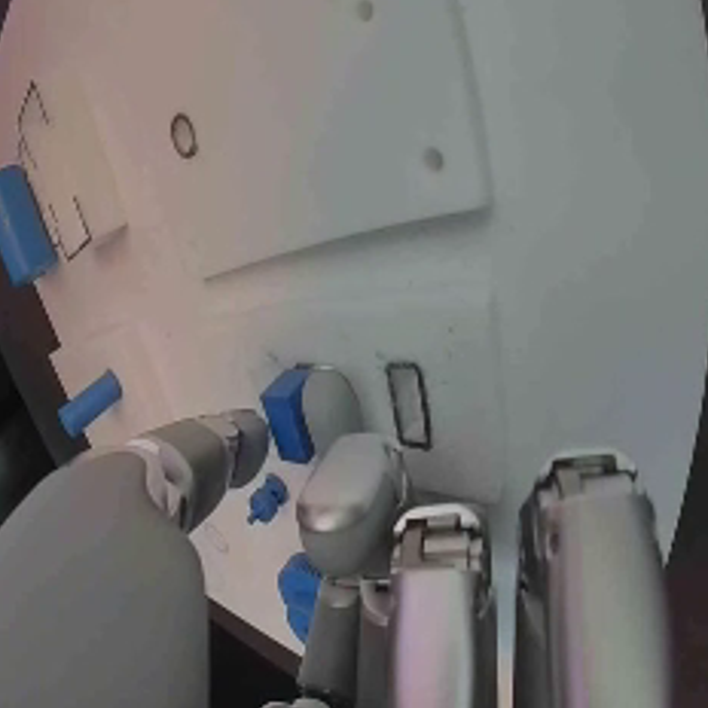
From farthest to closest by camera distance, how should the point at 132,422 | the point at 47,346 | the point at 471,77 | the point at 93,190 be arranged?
the point at 47,346, the point at 132,422, the point at 93,190, the point at 471,77

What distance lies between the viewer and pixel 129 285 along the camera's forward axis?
0.626 feet

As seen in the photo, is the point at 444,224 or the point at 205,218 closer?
the point at 444,224

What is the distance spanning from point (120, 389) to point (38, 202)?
107 mm

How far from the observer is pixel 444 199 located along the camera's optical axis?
9.7cm

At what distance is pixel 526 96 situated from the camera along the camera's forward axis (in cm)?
8.5

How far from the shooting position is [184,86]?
4.81 inches

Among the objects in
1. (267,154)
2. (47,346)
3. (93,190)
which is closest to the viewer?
(267,154)

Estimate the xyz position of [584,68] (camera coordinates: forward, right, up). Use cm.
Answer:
(7.7, 4.9, 5.0)

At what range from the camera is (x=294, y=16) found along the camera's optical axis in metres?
0.10

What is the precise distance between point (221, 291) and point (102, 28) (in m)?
0.10

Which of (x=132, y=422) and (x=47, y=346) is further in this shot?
(x=47, y=346)

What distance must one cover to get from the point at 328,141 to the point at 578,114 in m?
0.06

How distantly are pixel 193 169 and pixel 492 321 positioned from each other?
0.10 meters

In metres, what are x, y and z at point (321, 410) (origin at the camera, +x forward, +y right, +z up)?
(0.128, -0.010, -0.014)

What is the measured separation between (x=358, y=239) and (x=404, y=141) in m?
0.03

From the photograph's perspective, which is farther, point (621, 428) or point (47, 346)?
point (47, 346)

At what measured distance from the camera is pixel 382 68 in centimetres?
9.3

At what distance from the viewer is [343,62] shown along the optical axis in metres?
0.10

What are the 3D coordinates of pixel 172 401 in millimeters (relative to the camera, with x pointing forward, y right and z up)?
(209, -97, -18)

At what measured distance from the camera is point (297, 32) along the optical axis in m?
0.10

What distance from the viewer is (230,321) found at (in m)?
0.16

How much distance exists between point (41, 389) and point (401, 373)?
42.7 cm
